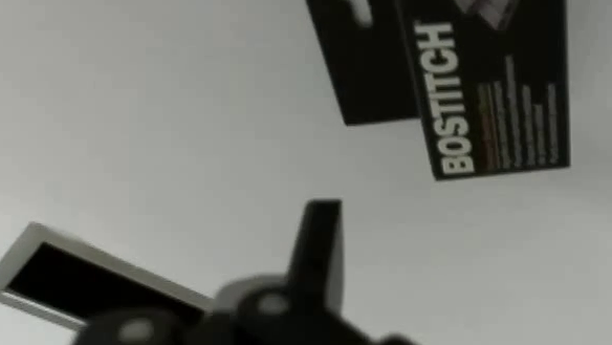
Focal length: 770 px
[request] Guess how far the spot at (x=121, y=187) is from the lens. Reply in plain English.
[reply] 31.3 cm, roughly.
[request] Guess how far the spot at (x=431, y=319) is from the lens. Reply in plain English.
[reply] 36.2 cm, roughly.
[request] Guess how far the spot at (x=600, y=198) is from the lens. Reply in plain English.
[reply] 28.1 cm, roughly.
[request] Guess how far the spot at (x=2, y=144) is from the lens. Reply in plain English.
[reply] 30.2 cm, roughly.
